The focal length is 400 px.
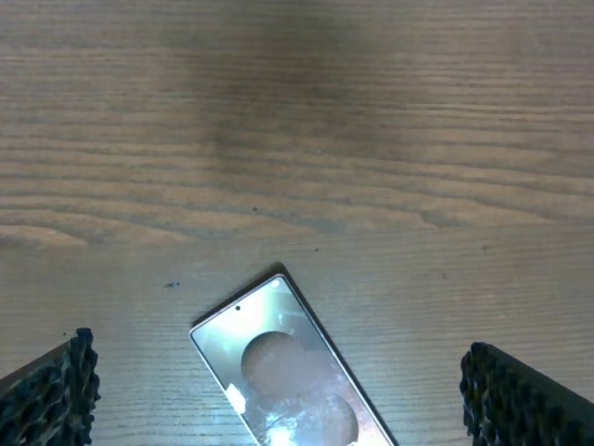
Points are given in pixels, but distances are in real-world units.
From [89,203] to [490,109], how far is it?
30.3 centimetres

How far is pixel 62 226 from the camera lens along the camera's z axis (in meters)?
0.276

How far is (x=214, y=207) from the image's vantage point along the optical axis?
0.285 metres

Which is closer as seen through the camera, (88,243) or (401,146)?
(88,243)

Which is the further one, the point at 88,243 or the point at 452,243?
the point at 452,243

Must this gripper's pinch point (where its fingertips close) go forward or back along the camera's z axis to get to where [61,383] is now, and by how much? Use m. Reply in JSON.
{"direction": "back", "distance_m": 0.018}

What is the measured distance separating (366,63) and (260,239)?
0.153 meters

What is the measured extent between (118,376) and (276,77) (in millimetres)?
239

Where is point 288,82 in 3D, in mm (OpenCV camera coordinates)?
(-6, -103, 295)

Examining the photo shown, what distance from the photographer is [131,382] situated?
273 mm

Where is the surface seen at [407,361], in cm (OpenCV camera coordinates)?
(8.0, 10.0, 29.0)

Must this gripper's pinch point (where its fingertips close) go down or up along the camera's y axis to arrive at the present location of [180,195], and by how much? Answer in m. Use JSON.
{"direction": "up", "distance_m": 0.054}

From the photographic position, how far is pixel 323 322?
287mm

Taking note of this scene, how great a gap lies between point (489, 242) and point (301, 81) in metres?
0.184

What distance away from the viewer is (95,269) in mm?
276

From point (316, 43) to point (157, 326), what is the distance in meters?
0.234

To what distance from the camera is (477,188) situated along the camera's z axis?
11.91 inches

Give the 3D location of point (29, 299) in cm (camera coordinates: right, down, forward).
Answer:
(-18.4, 5.2, 27.1)

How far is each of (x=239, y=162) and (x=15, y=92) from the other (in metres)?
0.165

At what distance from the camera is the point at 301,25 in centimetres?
29.9

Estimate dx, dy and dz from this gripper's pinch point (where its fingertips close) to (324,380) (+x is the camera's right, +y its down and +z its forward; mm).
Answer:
(21, 75, 181)

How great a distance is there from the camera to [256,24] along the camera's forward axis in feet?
0.971

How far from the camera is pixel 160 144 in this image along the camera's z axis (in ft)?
0.934

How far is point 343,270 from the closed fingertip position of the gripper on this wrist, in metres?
0.199
